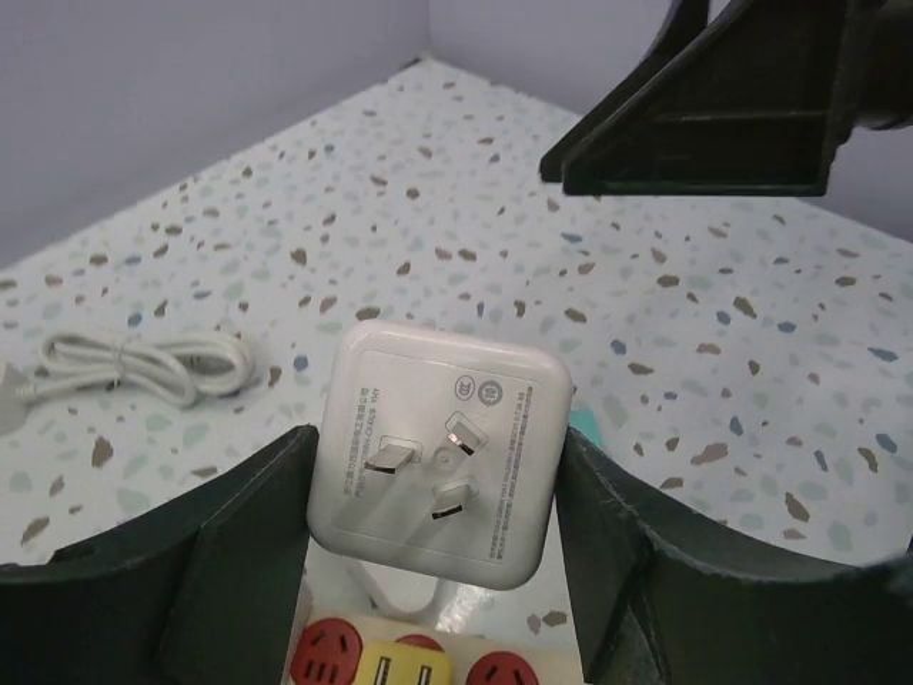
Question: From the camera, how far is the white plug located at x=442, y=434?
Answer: approximately 127 millimeters

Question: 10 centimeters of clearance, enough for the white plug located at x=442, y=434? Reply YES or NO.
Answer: YES

